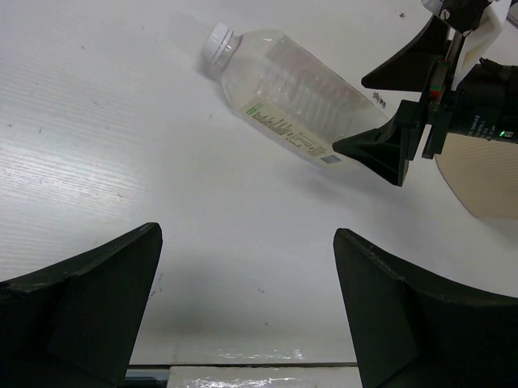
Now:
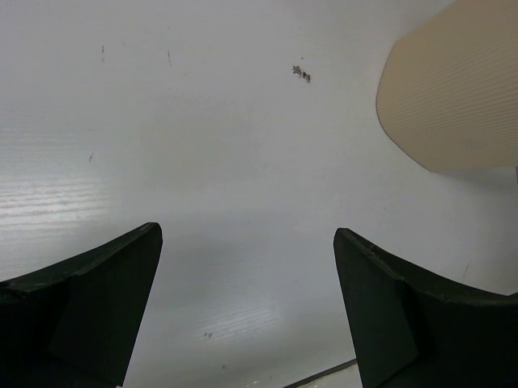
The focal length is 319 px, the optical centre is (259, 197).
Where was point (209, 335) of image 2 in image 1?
[261, 291]
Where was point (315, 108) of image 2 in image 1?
hidden
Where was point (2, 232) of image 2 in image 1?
[137, 152]
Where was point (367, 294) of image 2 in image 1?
on the gripper
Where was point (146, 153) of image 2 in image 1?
[250, 126]
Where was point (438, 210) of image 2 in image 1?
[474, 253]
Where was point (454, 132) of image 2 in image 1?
[506, 178]
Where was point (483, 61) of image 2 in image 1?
out of view
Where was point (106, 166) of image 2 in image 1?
[219, 126]
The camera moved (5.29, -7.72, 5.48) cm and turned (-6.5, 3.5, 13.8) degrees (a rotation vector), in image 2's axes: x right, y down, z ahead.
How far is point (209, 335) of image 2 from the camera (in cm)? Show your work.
In image 1: (261, 291)
Lens distortion: small
Without the rotation = (261, 291) rotated by (6.5, -3.5, -13.8) degrees = (259, 252)
Disparity in y = 252 - 335 = -83 px
Pixels from centre = 252 - 197 = 55 px
Depth = (focal length × move down - pixels from centre × move ahead) / disparity = (319 × (-7.72) - 55 × 5.48) / (-83) = (-2462.68 - 301.4) / (-83) = -2764.08 / (-83) = 33.3 cm
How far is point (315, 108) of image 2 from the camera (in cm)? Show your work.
In image 1: hidden, so can't triangulate
Estimated depth ≈ 42.2 cm
